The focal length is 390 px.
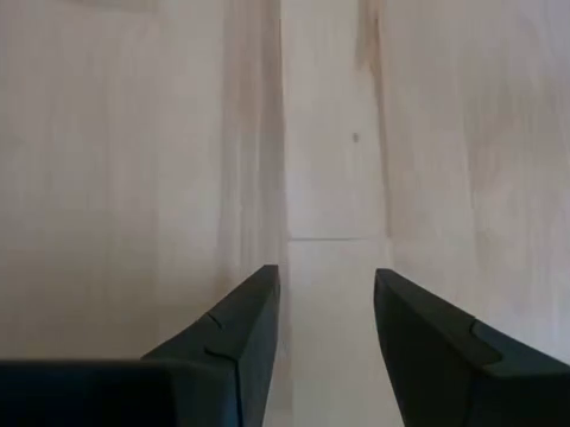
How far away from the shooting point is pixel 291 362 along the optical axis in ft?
0.45

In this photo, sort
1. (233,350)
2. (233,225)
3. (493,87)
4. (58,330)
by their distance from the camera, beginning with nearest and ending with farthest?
1. (233,350)
2. (58,330)
3. (233,225)
4. (493,87)

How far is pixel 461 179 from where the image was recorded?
0.584 ft

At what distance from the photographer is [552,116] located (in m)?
0.21

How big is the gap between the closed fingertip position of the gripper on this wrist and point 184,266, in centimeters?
5.1

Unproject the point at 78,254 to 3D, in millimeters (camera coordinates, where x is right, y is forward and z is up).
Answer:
(-63, 118, -13)

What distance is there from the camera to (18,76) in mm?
119

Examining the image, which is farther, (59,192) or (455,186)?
(455,186)

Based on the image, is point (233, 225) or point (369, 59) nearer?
point (233, 225)

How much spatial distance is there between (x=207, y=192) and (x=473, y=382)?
101 mm

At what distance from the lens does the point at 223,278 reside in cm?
13.3

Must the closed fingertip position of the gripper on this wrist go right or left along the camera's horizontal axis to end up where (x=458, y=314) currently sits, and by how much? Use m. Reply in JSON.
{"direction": "right", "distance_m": 0.021}

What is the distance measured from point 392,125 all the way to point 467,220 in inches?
2.23

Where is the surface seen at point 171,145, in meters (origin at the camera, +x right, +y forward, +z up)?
(-0.039, 0.133, 0.023)

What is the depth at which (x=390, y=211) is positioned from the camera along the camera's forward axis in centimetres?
16.1

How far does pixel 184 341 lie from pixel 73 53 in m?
0.11

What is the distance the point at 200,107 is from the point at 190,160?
0.066ft

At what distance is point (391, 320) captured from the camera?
0.295 feet

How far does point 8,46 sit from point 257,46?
0.08 meters

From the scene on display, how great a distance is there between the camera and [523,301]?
18.2 centimetres

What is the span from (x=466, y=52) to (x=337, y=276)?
0.13 metres

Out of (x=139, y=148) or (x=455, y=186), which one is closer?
(x=139, y=148)

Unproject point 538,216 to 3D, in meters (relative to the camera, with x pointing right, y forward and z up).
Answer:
(0.131, 0.194, -0.001)

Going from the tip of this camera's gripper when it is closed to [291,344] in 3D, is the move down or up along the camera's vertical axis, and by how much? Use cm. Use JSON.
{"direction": "down", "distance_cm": 2.8}

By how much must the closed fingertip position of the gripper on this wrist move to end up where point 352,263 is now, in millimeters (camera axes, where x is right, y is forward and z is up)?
(13, 43, -1)

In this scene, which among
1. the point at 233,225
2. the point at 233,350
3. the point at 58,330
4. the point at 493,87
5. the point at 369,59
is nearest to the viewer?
the point at 233,350

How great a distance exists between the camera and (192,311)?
5.04 inches
